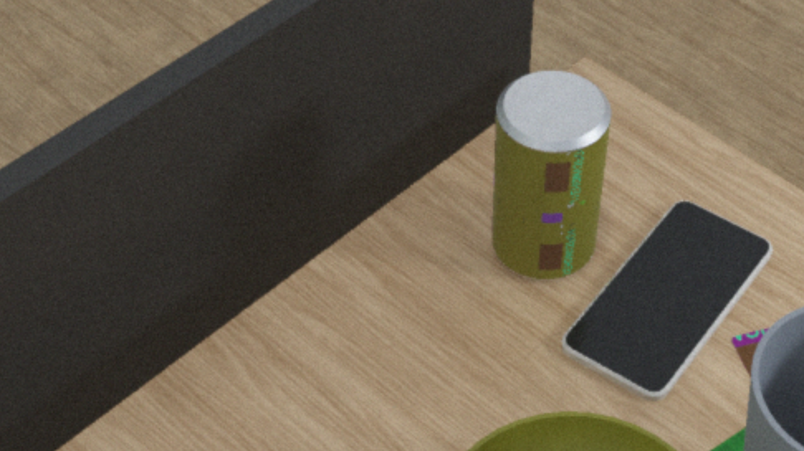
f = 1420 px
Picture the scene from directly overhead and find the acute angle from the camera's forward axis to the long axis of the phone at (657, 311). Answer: 39°
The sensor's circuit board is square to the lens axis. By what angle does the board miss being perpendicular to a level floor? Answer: 48°
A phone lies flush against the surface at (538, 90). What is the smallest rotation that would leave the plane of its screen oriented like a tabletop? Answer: 0°
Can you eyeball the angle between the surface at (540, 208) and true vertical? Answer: 0°
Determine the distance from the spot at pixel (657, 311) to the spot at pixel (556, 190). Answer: 105 mm
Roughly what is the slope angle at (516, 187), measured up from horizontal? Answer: 90°
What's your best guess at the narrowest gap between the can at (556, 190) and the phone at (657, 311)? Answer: 19 mm
